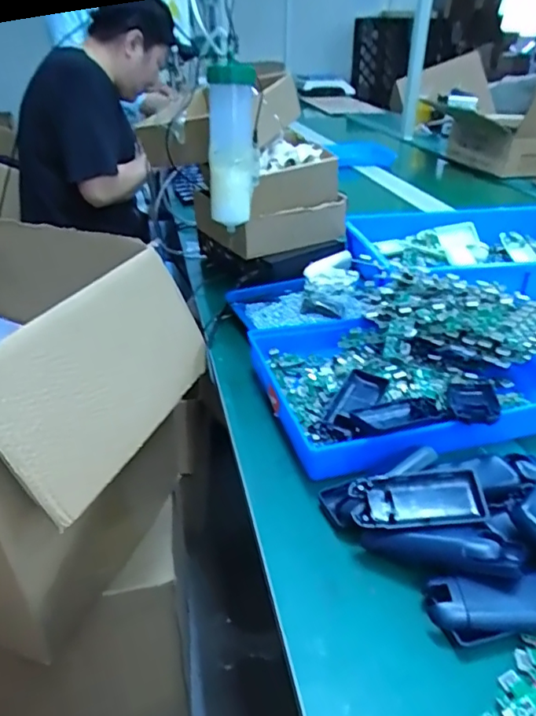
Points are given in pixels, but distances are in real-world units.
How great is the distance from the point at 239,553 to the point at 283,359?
74.7 cm

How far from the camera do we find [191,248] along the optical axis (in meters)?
1.088

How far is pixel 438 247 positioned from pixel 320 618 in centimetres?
76.6

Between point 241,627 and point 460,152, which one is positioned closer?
point 241,627

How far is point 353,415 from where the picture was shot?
0.536 metres

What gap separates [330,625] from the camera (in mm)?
412

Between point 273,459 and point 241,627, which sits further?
point 241,627

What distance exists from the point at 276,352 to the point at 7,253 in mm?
488

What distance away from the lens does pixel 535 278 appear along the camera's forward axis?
0.855 meters

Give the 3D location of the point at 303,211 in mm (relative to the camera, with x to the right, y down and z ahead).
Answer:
(58, -237, 887)

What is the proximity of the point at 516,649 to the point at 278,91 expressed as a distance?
31.73 inches

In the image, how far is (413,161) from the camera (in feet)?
8.522

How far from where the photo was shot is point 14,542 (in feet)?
1.946

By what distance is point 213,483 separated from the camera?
4.323 ft

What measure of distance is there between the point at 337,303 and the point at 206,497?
69.1cm

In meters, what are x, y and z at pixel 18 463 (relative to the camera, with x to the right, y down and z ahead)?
(-0.230, 0.097, 0.505)

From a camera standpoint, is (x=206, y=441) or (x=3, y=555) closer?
(x=3, y=555)

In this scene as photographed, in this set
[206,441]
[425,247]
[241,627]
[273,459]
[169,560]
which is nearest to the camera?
[273,459]

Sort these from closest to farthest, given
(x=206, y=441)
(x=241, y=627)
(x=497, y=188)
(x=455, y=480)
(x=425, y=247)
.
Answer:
(x=455, y=480) → (x=425, y=247) → (x=241, y=627) → (x=206, y=441) → (x=497, y=188)

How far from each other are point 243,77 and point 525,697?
71.3 centimetres

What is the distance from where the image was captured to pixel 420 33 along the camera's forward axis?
2.171 meters

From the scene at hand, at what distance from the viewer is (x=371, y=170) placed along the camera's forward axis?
1.816 meters

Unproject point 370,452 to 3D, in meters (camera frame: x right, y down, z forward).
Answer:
(0.098, 0.090, 0.523)
